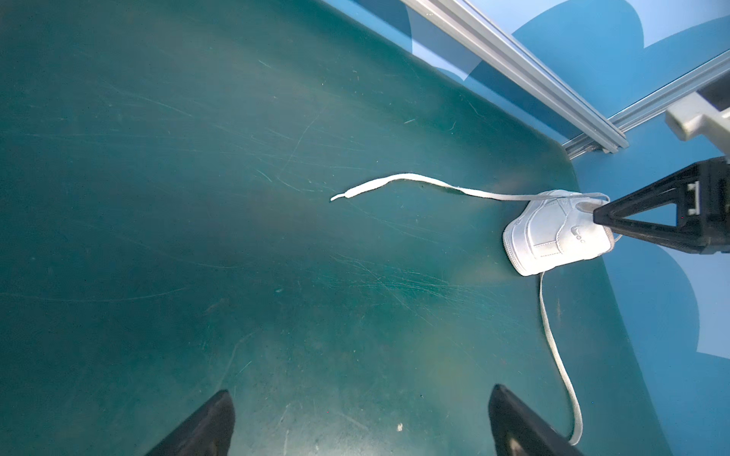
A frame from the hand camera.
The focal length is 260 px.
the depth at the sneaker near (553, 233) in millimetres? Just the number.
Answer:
336
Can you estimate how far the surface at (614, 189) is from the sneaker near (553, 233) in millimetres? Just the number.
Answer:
424
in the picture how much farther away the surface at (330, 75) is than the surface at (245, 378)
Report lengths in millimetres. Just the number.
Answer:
113
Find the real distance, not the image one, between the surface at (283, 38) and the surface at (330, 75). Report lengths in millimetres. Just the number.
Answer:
55
